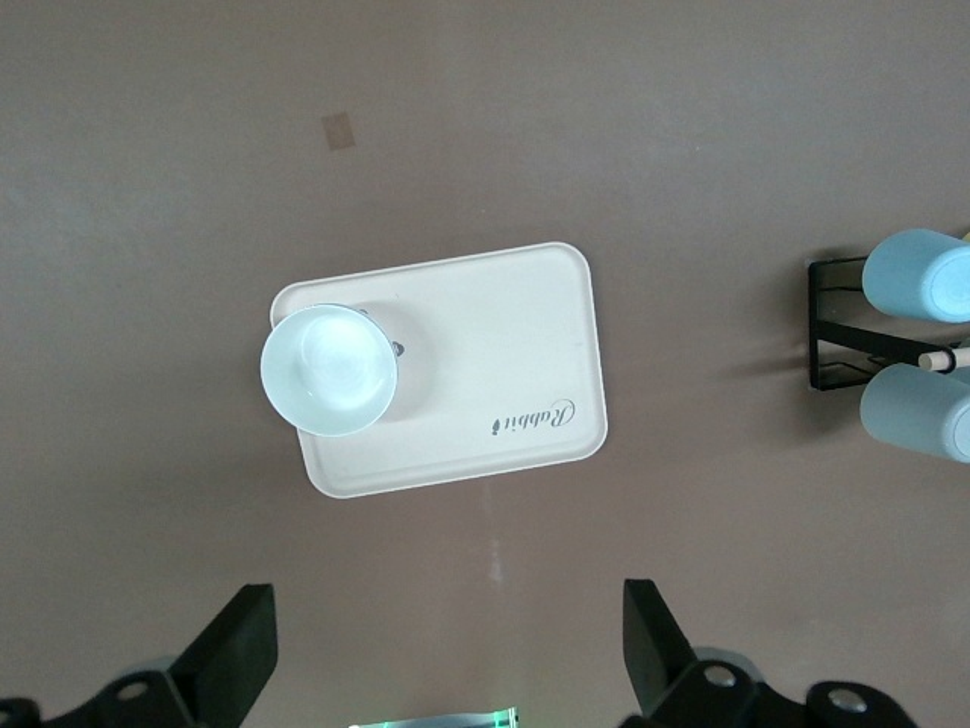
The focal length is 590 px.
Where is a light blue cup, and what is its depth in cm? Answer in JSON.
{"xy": [919, 273], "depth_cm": 43.5}
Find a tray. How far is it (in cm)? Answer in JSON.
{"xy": [500, 348], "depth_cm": 58.0}
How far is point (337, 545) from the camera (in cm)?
61.9
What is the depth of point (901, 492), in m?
0.639
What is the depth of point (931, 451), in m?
0.469
